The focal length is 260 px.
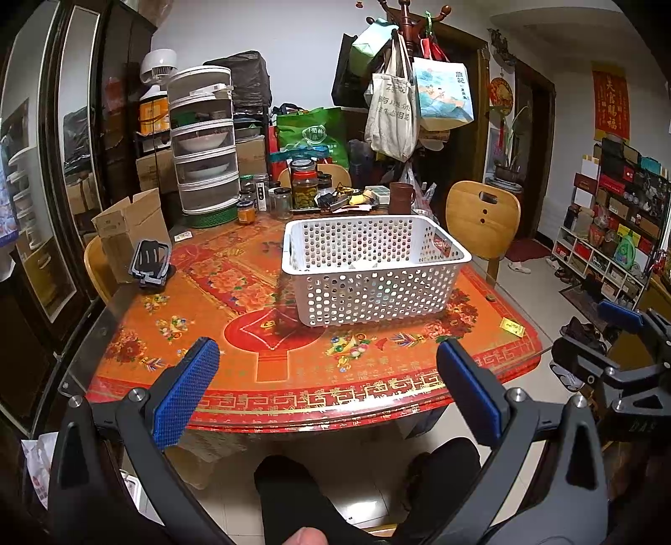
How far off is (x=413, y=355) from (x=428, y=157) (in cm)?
120.5

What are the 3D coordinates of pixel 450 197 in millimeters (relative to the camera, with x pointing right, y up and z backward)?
(622, 336, -1177)

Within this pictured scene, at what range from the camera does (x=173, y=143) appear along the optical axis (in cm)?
73.2

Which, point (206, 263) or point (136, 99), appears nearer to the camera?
point (206, 263)

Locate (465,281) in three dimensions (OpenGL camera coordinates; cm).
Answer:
(32.5, -4.3, -54.6)

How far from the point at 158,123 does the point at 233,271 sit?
45.48 inches

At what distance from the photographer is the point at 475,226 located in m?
1.129

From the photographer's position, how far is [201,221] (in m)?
0.863

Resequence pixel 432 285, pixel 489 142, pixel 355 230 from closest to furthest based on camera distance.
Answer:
pixel 432 285 < pixel 355 230 < pixel 489 142

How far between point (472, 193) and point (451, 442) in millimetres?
1108

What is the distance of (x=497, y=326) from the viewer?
0.410 m

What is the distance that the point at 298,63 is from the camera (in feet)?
4.387

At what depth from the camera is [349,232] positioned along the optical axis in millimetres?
564

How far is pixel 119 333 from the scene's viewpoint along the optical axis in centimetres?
40.3

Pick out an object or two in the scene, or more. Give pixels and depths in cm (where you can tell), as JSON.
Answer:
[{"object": "stacked food cover tower", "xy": [204, 143], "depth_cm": 74.8}, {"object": "white perforated plastic basket", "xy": [373, 268]}, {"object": "black phone stand", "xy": [149, 264], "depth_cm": 53.7}, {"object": "red patterned table", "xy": [269, 361], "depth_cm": 37.9}, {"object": "cardboard box", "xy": [126, 227], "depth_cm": 48.8}, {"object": "brown mug", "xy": [401, 198], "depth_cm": 88.6}]

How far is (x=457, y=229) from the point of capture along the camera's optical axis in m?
1.192

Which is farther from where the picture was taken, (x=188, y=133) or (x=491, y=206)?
(x=491, y=206)
